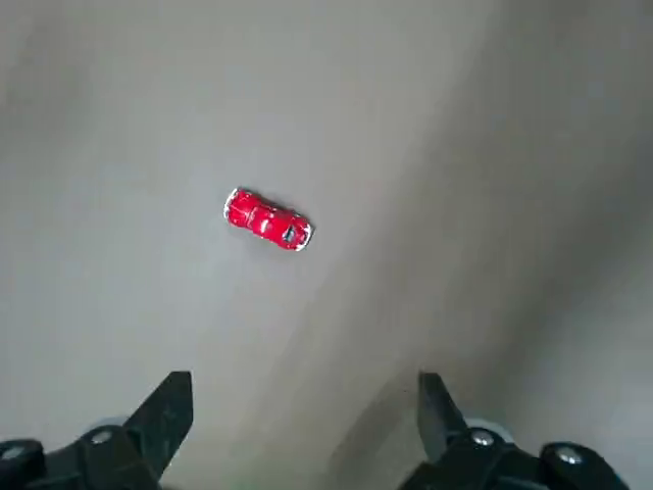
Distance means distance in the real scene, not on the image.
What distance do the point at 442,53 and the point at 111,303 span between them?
55.7cm

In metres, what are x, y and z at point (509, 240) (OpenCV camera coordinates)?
(0.243, -0.014, 0.529)

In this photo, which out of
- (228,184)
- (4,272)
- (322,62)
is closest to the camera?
(322,62)

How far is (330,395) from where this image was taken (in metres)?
0.58

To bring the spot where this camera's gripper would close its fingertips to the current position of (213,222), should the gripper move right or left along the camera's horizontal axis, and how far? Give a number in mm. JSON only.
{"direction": "left", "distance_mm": 146}

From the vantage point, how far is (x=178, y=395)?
0.424 feet

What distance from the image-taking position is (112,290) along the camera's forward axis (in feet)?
1.83

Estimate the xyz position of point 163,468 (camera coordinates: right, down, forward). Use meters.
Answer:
(-0.050, 0.065, 0.118)

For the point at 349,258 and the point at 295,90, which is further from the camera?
the point at 349,258

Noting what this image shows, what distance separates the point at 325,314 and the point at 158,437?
447 millimetres

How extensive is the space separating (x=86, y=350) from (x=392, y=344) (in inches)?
17.64

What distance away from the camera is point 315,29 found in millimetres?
484

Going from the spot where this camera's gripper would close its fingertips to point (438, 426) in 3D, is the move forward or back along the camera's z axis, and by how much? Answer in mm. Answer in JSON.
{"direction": "back", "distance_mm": 45}

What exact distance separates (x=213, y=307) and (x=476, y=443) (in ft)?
1.66

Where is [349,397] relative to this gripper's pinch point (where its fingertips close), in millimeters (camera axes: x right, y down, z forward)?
(39, 166, 426)

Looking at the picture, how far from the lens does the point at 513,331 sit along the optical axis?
554mm

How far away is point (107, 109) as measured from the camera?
20.10 inches

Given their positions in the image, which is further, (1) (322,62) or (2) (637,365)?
(2) (637,365)

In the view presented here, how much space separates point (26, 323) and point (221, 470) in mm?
365

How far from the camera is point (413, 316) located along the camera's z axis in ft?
1.82

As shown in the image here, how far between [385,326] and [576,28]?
1.459 ft

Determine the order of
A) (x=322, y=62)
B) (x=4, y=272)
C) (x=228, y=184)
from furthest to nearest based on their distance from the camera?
(x=4, y=272) > (x=228, y=184) > (x=322, y=62)

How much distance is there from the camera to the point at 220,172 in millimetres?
521

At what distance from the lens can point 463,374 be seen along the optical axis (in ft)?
1.87

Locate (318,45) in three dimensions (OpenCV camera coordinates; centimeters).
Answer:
(-1.2, -25.4, 48.7)

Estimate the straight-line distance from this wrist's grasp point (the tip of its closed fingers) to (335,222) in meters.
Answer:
0.39
